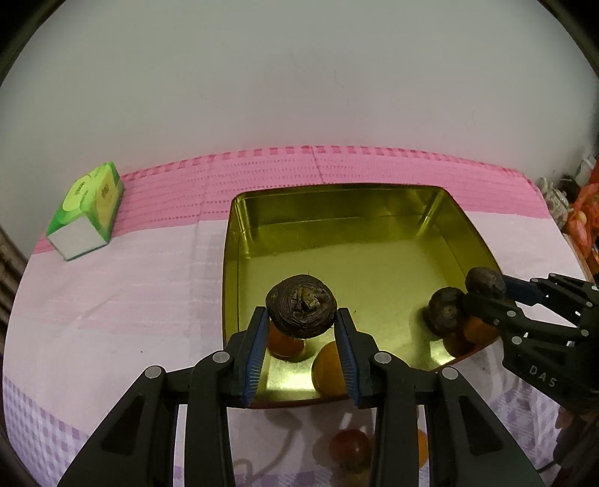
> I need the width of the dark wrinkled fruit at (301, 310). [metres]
The width of the dark wrinkled fruit at (301, 310) is 0.034 metres.
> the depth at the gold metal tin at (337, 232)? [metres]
The camera sees the gold metal tin at (337, 232) at a depth of 0.239 metres.
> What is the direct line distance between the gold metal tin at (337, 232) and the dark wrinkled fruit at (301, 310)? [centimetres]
A string stretched from the gold metal tin at (337, 232) to the dark wrinkled fruit at (301, 310) would measure 14.4 centimetres.
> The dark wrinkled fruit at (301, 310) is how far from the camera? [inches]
The distance between the lens and the dark wrinkled fruit at (301, 310) is 4.3 inches.
